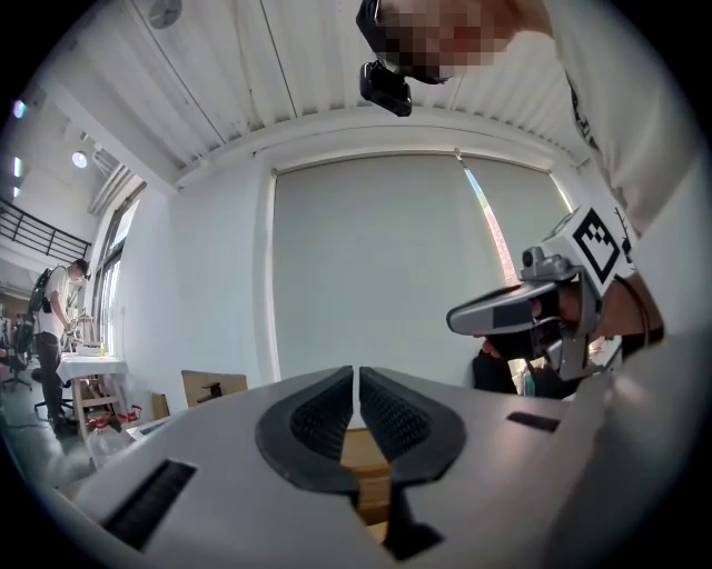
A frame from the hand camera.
Q1. What's the distance from my viewpoint to point [277, 158]?
A) 1.232 meters B) 0.700 meters C) 2.169 meters D) 0.398 meters
A1. A)

Q2. So how far away from us is point [443, 258] in this picture?
A) 3.755 meters B) 2.018 meters C) 1.085 meters
A2. C)

Q3. What's the distance from my viewpoint to point [264, 191]?
A) 10.101 meters B) 1.124 meters C) 4.858 meters D) 2.337 meters
A3. B)

Q4. What's the camera depth reading for point [423, 151]?
A) 2.320 meters B) 1.283 meters C) 0.393 meters D) 0.710 meters
A4. B)

Q5. Is the camera closer to point [413, 288] than to point [471, 165]?
A) Yes B) No
A5. A)

